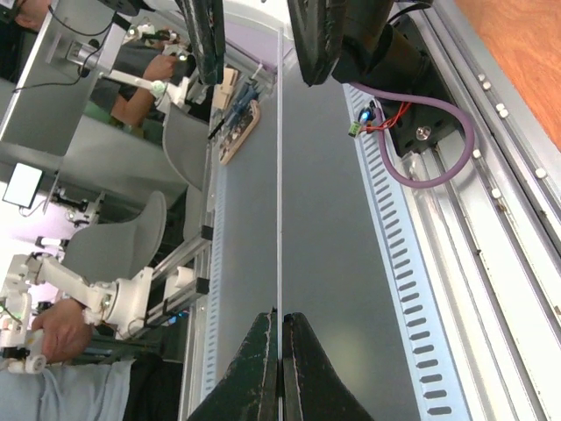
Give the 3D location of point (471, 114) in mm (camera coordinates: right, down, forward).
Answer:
(180, -87, 319)

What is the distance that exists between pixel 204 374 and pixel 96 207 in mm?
2958

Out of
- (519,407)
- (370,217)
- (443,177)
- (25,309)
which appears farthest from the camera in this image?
(25,309)

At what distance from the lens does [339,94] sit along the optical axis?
500mm

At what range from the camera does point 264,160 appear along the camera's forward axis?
0.628 m

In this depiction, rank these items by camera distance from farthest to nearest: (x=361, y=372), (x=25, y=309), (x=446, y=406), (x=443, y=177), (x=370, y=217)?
(x=25, y=309) > (x=370, y=217) > (x=361, y=372) > (x=443, y=177) > (x=446, y=406)

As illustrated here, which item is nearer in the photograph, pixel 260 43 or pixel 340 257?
pixel 340 257

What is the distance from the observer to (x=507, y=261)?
0.255 metres

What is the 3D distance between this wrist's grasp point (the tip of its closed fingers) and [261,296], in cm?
41.5

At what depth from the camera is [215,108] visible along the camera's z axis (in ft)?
3.253

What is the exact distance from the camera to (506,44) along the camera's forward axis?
31.4cm

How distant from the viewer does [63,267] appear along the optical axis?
0.797 metres

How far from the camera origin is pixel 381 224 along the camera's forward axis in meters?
0.360

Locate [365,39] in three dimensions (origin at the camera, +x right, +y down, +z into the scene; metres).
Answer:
(0.076, -0.148, 0.301)

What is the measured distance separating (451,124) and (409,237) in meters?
0.113

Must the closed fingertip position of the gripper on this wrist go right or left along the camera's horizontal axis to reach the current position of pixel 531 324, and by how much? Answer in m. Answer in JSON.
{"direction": "right", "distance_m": 0.171}

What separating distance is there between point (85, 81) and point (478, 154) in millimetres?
803

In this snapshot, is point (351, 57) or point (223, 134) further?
point (223, 134)

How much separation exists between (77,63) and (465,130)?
2.481ft

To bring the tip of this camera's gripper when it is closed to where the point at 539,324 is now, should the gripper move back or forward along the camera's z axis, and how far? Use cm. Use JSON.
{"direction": "forward", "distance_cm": 13.2}

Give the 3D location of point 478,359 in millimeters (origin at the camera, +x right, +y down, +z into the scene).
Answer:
(146, 110, 248)

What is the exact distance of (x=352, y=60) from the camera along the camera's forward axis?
1.043 feet

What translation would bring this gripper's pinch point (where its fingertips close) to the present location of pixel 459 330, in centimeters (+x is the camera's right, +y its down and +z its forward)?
(14.0, 6.1, 17.0)

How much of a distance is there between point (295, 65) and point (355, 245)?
0.414 meters

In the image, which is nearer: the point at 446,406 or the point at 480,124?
the point at 446,406

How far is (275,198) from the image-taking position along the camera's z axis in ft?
1.816

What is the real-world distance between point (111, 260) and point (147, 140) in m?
2.094
